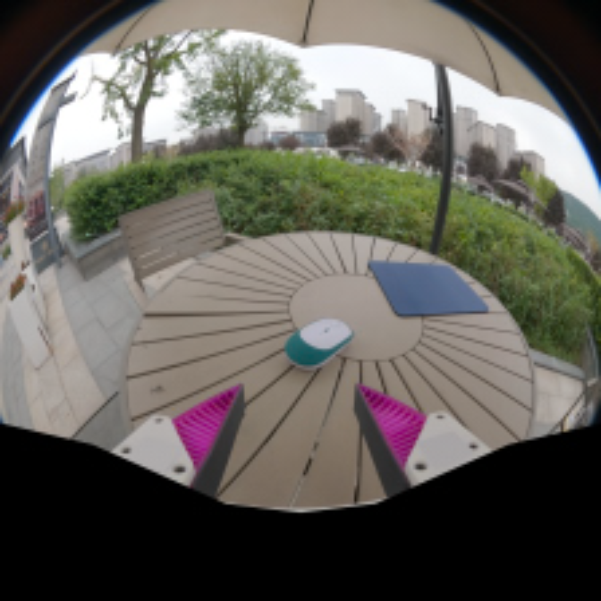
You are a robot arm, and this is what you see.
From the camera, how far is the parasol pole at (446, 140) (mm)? approx. 632 millimeters
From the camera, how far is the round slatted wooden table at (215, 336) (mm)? approx. 330 millimeters
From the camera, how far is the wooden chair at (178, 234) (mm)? approx. 885 millimeters
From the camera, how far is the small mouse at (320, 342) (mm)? approx. 294 millimeters
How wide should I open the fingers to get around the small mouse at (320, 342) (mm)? approx. 49 millimeters
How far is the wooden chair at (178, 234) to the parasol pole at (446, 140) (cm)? approx. 120.1 centimeters
